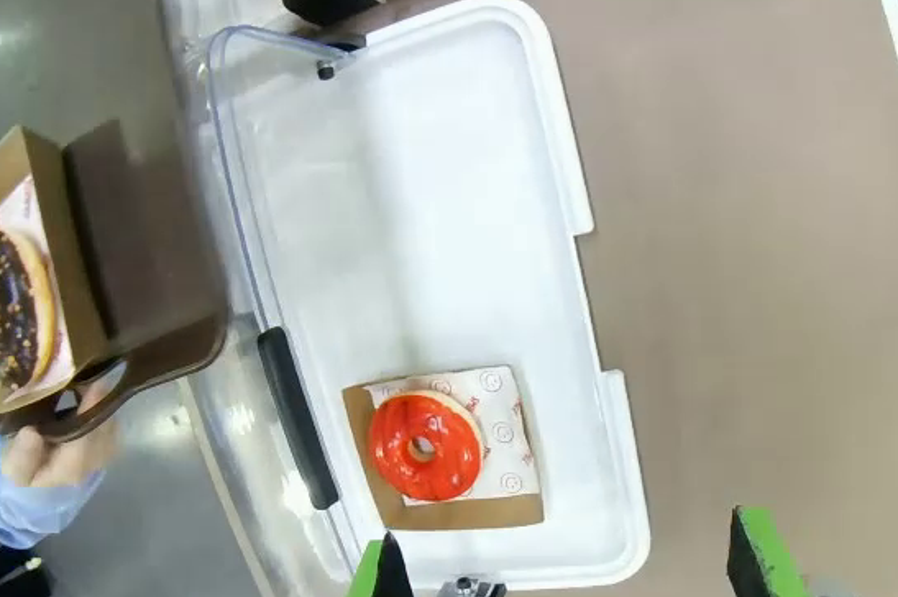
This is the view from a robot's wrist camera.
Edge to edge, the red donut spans 8.5 centimetres.
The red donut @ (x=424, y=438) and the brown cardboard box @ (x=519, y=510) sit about 9.5 centimetres from each other.
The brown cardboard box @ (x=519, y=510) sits 45.1 centimetres from the camera.
